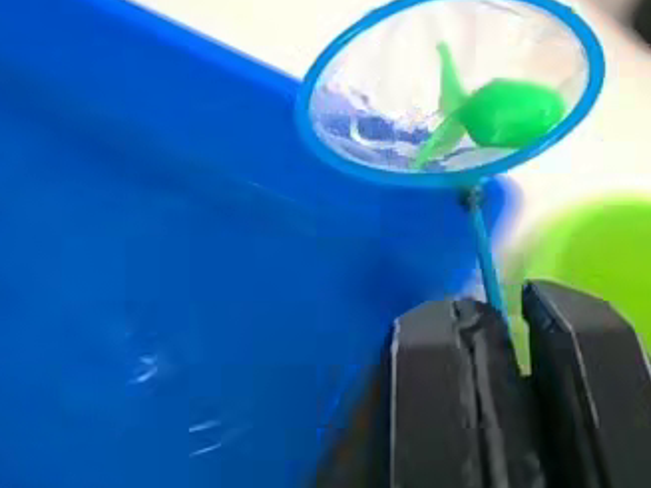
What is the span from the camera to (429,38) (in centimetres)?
19.4

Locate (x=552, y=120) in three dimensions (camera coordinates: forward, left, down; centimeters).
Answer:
(18.2, -5.3, -2.9)

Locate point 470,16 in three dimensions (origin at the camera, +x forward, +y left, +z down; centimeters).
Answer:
(19.2, -3.5, -5.5)

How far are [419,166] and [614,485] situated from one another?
0.466 ft

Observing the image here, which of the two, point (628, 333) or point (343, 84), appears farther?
point (343, 84)

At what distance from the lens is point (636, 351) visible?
70mm

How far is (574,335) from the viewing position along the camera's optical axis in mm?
71

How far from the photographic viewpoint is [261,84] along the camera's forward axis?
0.30m

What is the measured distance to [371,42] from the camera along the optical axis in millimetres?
198

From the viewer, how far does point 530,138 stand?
0.18m

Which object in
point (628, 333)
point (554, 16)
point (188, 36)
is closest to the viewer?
point (628, 333)

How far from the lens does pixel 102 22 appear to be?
1.018 feet

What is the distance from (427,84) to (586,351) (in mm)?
134

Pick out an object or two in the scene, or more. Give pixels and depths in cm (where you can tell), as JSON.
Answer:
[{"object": "net", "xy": [452, 84]}, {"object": "green fish", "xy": [494, 110], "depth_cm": 18.7}]

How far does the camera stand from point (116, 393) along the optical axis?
0.26 metres

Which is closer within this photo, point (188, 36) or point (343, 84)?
point (343, 84)

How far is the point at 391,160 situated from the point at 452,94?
0.02 meters

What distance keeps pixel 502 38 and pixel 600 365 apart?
0.450 feet
